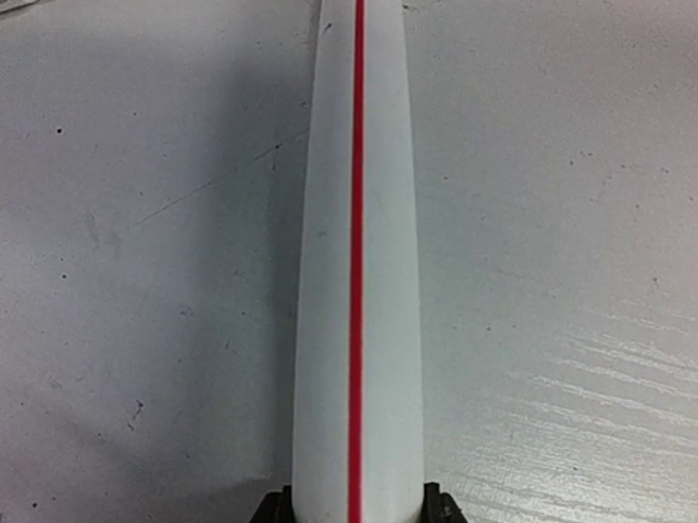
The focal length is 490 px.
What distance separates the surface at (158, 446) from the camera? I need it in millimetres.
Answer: The surface at (158, 446) sits about 106 millimetres away.
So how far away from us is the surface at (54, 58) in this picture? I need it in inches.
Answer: Depth: 6.5 inches.
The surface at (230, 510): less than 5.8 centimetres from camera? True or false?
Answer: false
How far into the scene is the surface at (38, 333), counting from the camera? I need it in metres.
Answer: Estimated at 0.119 metres.
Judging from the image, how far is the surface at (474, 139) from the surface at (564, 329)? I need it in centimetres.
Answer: roughly 6.0 centimetres
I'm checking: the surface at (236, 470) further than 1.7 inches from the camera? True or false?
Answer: true
